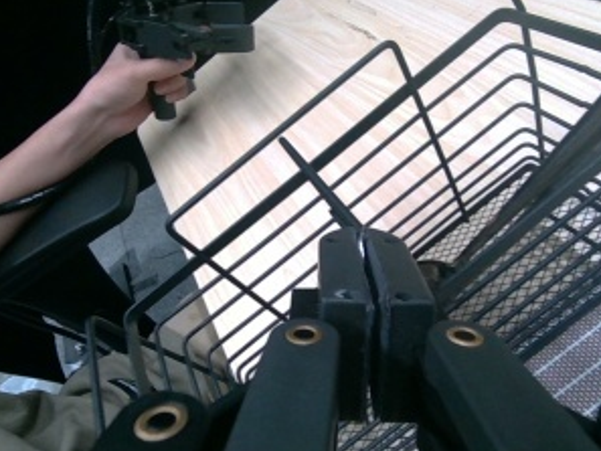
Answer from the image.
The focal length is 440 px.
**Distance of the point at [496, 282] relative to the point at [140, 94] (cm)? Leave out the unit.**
37.6

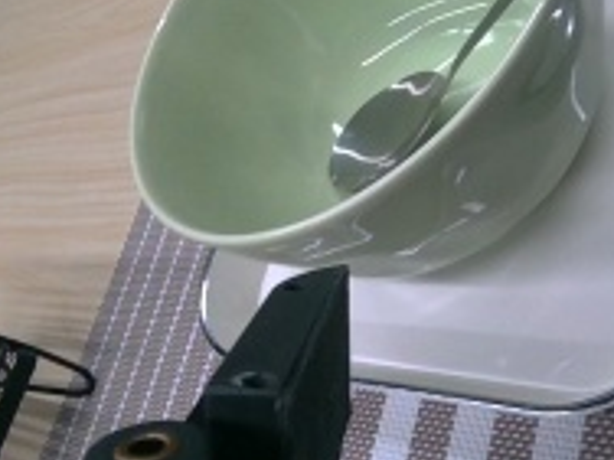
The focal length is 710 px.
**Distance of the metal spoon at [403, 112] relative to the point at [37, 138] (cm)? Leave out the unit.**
26.7

